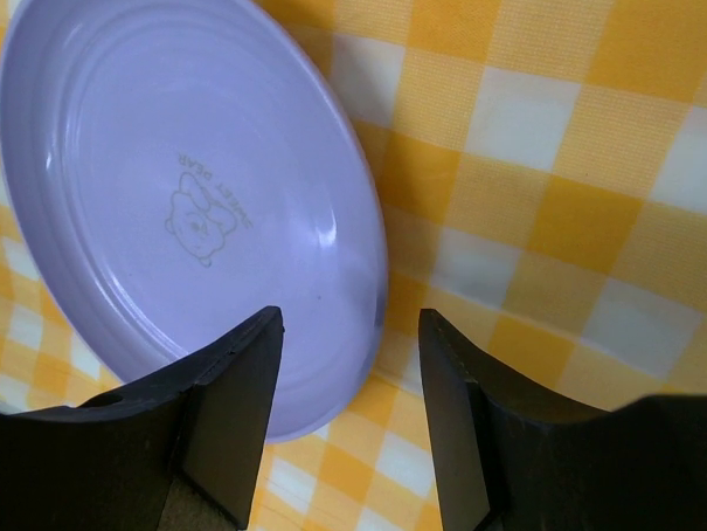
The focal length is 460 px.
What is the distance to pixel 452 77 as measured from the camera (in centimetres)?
13.5

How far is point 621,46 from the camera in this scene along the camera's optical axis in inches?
4.50

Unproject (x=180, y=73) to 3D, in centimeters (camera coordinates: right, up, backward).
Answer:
(-6.6, 7.4, -17.6)

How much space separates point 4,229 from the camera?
280 mm

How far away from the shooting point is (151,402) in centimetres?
7.4

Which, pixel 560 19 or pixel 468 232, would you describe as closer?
pixel 560 19

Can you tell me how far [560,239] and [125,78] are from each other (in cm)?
17.9

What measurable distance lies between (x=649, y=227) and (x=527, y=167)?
0.124ft

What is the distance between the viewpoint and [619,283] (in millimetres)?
136

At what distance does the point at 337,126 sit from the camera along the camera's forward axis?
0.131m

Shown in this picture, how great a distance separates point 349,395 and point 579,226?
9.8 centimetres

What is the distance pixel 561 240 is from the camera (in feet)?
0.456

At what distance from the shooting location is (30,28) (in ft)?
0.588

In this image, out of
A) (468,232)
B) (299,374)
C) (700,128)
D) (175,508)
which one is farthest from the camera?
(299,374)

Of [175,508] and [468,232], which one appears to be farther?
[468,232]

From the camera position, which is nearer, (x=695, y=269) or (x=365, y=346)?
(x=695, y=269)

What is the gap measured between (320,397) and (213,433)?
10.4 centimetres

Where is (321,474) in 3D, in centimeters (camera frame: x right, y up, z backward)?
(-1.6, -10.4, -23.0)

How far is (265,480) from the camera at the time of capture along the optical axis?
24.7cm

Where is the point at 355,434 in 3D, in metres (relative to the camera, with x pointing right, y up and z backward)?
(0.001, -0.077, -0.210)

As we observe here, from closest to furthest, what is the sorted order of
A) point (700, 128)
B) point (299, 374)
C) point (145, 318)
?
point (700, 128), point (299, 374), point (145, 318)

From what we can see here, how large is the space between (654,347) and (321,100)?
12.5cm
